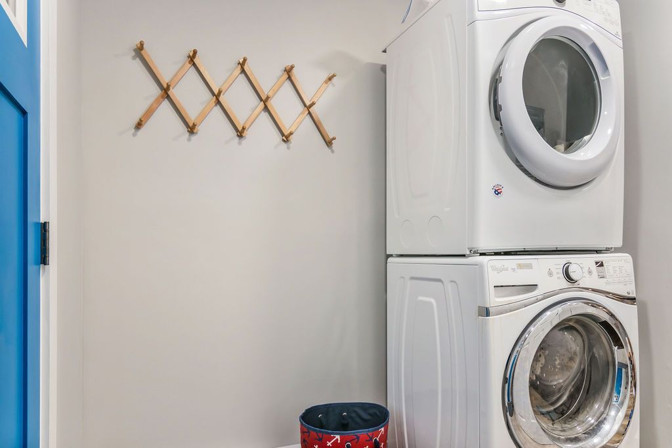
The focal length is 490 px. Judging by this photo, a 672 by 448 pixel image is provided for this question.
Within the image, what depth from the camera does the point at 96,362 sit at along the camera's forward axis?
65.9 inches

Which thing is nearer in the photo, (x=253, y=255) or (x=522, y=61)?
(x=522, y=61)

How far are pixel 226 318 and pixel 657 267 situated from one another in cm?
158

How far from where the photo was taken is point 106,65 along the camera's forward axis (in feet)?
5.60

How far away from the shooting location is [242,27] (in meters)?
1.91

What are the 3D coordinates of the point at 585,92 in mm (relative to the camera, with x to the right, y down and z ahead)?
(841, -445, 1660)

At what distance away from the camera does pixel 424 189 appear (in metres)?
1.74

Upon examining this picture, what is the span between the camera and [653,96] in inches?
70.2

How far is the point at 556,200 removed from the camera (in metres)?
1.57

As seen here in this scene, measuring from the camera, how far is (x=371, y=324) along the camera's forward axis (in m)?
2.09

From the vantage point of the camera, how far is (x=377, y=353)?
2.10 m

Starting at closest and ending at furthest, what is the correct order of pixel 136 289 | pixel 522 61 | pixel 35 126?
1. pixel 35 126
2. pixel 522 61
3. pixel 136 289

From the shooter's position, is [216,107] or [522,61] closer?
[522,61]

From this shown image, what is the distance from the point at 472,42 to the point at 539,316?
33.4 inches

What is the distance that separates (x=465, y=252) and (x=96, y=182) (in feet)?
4.13

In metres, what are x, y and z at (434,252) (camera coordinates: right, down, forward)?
(0.33, 0.10, 1.66)

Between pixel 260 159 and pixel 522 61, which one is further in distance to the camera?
pixel 260 159

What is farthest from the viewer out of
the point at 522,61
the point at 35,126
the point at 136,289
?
the point at 136,289

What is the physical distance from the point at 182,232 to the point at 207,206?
133mm

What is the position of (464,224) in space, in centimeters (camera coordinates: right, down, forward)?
(39, 0, 150)

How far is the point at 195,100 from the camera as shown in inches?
71.7

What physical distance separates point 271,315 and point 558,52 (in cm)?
139

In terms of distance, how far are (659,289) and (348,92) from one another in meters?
1.40
